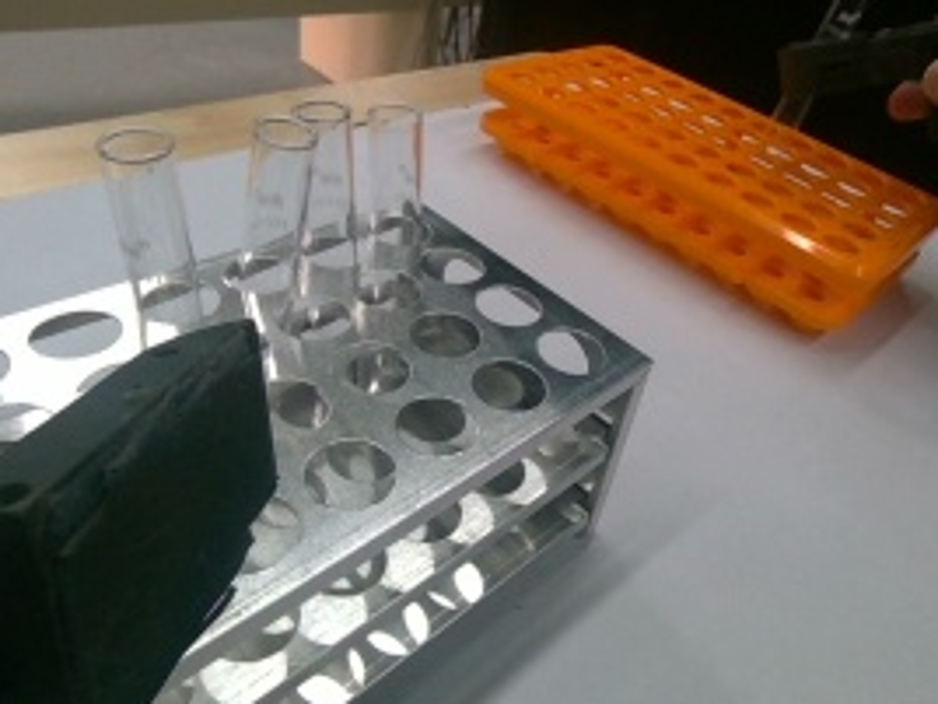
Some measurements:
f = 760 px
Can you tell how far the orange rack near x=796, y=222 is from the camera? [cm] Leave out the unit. 35.8
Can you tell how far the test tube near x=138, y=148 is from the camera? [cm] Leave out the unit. 16.0
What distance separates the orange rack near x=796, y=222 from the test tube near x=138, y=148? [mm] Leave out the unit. 282
